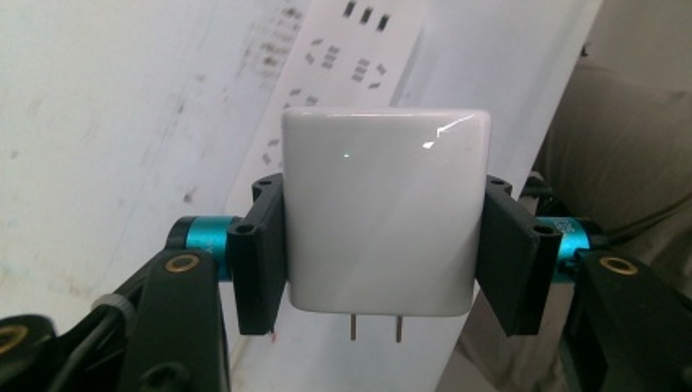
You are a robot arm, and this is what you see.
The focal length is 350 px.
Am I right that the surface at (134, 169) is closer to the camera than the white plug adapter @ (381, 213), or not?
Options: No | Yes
No
